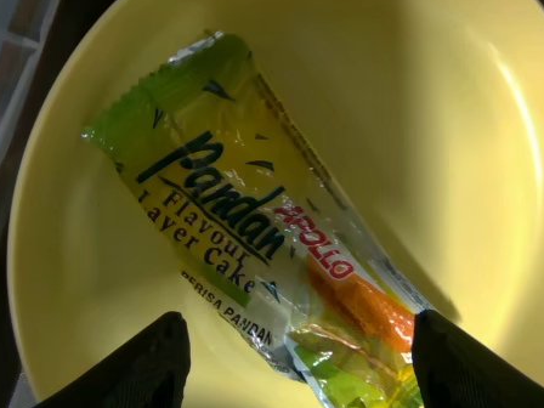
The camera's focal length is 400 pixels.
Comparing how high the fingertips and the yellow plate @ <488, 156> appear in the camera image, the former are lower.
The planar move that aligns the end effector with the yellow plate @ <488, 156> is 7 centimetres to the right and 2 centimetres up.
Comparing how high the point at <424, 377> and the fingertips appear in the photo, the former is lower.
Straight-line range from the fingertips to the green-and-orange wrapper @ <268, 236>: 3 centimetres.
